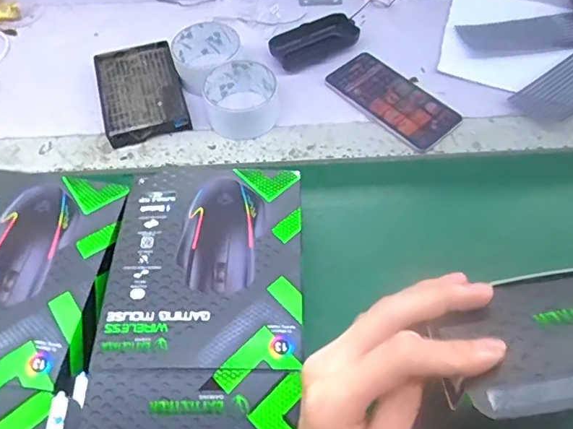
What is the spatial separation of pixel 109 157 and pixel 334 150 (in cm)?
24.6

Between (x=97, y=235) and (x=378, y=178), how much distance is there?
0.914 ft

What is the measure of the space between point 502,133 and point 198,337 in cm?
39.9

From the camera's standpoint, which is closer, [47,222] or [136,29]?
[47,222]

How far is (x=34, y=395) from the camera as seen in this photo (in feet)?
1.16

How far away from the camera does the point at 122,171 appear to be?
1.694 feet

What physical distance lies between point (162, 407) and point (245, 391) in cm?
6.0

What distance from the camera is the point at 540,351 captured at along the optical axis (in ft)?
0.71

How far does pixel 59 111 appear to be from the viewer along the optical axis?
1.887 ft

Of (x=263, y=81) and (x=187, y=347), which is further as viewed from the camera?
(x=263, y=81)

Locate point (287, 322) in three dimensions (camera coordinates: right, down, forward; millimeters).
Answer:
(1, 84, 375)

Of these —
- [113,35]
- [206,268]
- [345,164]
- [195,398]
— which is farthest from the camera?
[113,35]

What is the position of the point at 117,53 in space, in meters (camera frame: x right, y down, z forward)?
(-0.205, -0.195, 0.590)

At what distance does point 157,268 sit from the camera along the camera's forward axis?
399mm

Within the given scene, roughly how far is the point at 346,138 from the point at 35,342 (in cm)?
35.7

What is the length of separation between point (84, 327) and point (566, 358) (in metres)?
0.33

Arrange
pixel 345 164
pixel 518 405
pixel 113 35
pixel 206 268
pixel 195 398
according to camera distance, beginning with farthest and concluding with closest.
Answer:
pixel 113 35
pixel 345 164
pixel 206 268
pixel 195 398
pixel 518 405

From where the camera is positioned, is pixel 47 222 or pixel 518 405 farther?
pixel 47 222

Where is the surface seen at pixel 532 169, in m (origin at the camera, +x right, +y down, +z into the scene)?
(0.266, -0.049, 0.519)

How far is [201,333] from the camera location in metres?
0.37

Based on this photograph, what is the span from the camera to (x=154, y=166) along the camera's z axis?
52.5 cm

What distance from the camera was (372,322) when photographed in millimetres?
238

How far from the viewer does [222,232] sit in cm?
41.5
